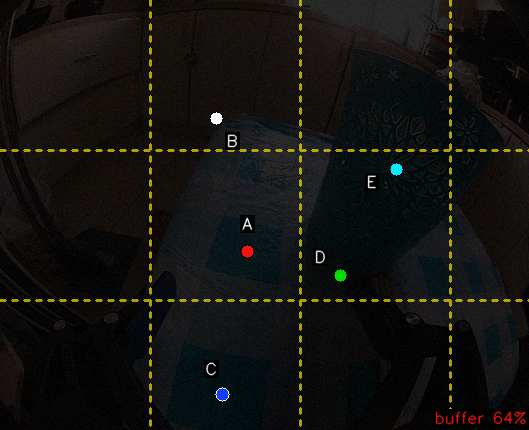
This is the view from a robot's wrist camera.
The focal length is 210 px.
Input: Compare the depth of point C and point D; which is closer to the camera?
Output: Point C.
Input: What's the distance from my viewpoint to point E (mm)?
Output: ~99mm.
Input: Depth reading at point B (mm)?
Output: ~1040mm.
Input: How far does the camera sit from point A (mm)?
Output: ~167mm.
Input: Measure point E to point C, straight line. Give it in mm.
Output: ~162mm.
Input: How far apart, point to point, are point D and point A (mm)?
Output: ~81mm.
